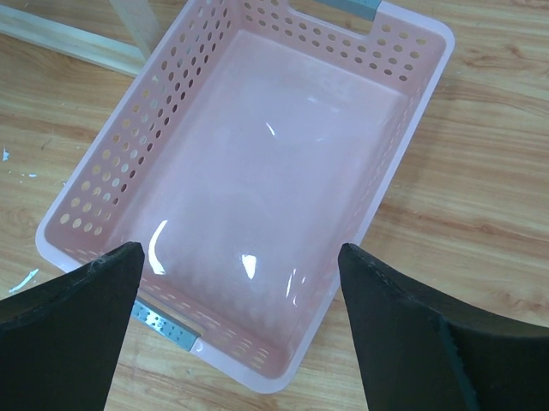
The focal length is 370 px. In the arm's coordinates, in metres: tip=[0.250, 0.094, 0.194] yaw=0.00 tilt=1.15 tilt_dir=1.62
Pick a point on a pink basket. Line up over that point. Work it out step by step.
Pink basket: at (234, 171)
Going straight down, the gripper lands at: (269, 283)
Gap right in the image ≈ -0.032 m
Gap up in the image ≈ 0.104 m
Image right, in the arm's axes = (cos(yaw), sin(yaw)) = (cos(0.00), sin(0.00)) = (1.000, 0.000)
Image up, in the arm's axes = (-sin(yaw), cos(yaw)) = (0.000, 1.000)
Move = gap right × image right + gap up × image up = -0.032 × (1.000, 0.000) + 0.104 × (0.000, 1.000) = (-0.032, 0.104) m
Goal = tip + move = (0.250, 0.094) + (-0.032, 0.104) = (0.218, 0.198) m
Distance to move = √((-0.032)² + 0.104²) = 0.109 m
Lined up to begin with (within 0.02 m)? 0.109 ≥ 0.02, so no
